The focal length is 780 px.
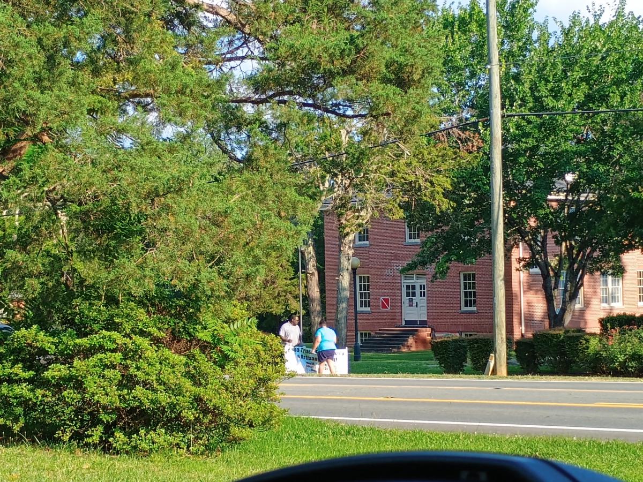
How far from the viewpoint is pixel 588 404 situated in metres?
13.5

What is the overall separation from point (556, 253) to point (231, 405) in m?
31.3

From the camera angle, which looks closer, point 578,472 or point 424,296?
point 578,472

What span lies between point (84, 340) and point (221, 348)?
1.59 meters

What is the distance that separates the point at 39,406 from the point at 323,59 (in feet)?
21.2

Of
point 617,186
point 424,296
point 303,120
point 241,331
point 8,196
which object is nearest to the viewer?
point 8,196

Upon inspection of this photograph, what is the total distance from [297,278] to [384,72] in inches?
1483

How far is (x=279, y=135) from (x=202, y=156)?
4081 millimetres

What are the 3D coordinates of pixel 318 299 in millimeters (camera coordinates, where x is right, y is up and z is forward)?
(-126, -2481, 33438)

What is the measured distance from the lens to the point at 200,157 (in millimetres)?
9836

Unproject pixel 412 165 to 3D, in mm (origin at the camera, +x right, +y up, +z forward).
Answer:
(2608, 2177, 22500)

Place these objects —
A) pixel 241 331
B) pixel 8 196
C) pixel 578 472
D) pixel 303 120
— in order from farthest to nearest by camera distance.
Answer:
pixel 303 120
pixel 241 331
pixel 8 196
pixel 578 472

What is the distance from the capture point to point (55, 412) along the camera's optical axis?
9156 millimetres

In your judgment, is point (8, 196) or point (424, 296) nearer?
point (8, 196)

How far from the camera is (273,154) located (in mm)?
12258

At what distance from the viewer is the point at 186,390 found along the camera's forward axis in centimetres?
887

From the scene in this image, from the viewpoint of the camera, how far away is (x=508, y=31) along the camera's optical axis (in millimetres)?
28781

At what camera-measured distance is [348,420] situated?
12.5 m

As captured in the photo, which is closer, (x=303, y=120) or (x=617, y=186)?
(x=303, y=120)

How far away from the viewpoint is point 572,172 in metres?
27.1

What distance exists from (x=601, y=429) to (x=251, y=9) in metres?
8.35

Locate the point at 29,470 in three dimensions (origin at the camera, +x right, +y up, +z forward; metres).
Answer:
(-2.91, -2.29, 7.83)

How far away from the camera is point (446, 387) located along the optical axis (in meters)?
16.8
